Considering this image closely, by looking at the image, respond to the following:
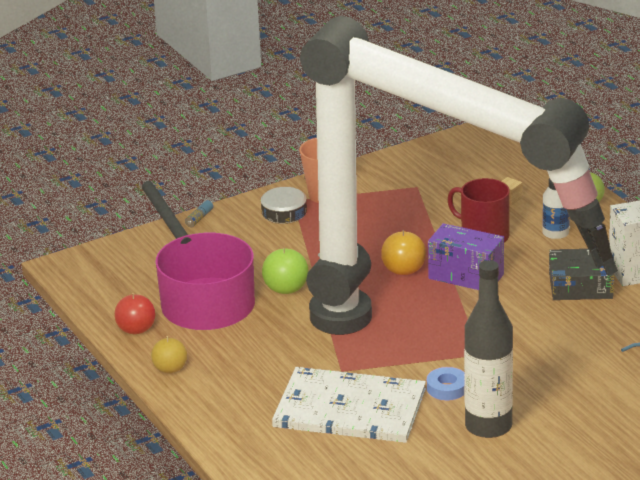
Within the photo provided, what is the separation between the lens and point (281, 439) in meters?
3.62

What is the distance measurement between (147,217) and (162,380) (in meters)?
1.85

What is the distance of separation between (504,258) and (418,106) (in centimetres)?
201.6

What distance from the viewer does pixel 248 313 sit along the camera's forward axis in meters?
3.93

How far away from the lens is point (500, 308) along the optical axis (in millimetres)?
3509

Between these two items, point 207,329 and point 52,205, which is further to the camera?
point 52,205

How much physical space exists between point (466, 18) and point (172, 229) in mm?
2637

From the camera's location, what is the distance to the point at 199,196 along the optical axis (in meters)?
5.68

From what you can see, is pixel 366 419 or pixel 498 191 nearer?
pixel 366 419

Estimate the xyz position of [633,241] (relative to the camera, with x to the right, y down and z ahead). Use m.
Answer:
(0.543, 0.003, 3.922)

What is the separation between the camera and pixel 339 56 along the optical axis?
3.58 metres

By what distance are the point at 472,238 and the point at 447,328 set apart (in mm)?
187

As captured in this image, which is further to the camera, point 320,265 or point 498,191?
point 498,191

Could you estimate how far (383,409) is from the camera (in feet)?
11.99

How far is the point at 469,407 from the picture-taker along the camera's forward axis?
11.790ft

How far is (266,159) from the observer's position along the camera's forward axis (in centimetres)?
582.4

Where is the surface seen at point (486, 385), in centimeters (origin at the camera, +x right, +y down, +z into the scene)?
(26.1, 22.8, 355.1)
